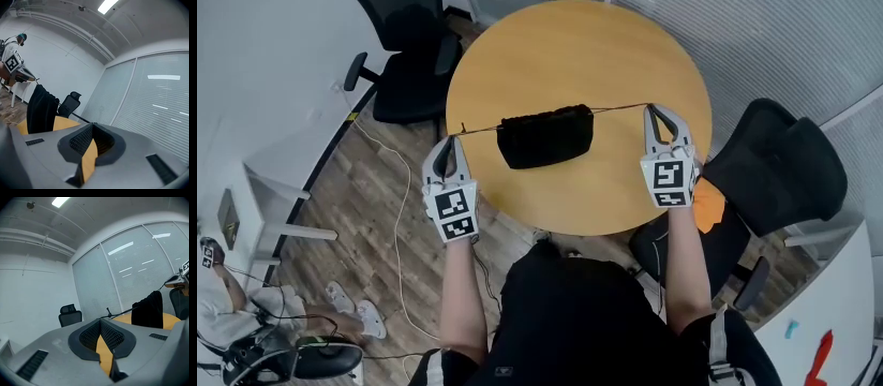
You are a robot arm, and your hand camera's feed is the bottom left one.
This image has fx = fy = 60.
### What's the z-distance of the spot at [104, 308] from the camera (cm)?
About 113.8 cm.

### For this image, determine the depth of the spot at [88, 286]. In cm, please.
About 134.0 cm.

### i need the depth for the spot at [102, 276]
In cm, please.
About 112.2 cm.

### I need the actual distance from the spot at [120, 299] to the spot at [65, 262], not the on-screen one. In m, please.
About 2.066 m.

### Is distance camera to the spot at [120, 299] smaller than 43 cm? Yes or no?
No.

